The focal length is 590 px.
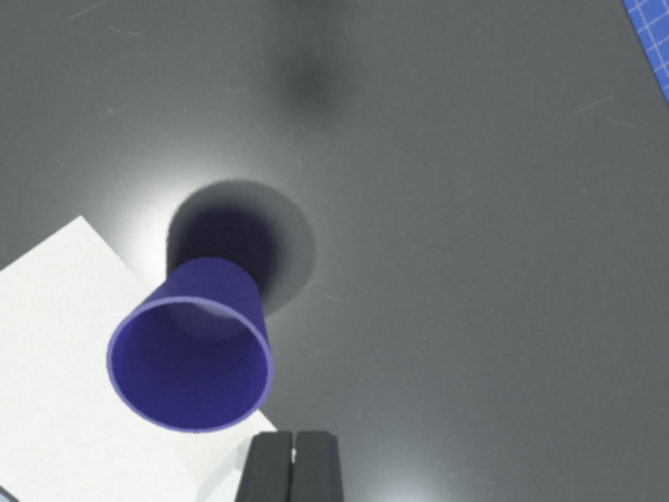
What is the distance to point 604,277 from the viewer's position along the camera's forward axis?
39.2 centimetres

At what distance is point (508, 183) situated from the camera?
0.362m

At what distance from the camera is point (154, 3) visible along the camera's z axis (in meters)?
0.314

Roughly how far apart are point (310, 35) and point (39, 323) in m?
0.258

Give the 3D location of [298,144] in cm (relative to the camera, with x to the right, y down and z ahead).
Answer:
(-2.1, -6.3, 34.8)

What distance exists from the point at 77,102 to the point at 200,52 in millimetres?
77

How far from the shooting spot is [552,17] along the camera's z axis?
1.059 feet

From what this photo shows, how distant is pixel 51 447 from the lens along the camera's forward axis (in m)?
0.438

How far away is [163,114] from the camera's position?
33.8 centimetres

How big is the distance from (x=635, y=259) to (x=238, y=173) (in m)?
0.263

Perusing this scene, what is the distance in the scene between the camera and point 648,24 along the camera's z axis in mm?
1009

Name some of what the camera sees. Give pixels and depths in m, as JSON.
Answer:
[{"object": "cup", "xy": [194, 351], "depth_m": 0.387}, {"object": "block", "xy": [224, 479], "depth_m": 0.425}]

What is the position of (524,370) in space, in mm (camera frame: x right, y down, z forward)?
(136, 86, 421)

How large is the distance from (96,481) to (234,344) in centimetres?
17.6

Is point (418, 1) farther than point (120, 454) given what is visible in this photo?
No

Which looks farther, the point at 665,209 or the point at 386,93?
the point at 665,209

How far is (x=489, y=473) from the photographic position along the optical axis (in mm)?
462

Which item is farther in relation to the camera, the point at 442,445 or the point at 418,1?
the point at 442,445
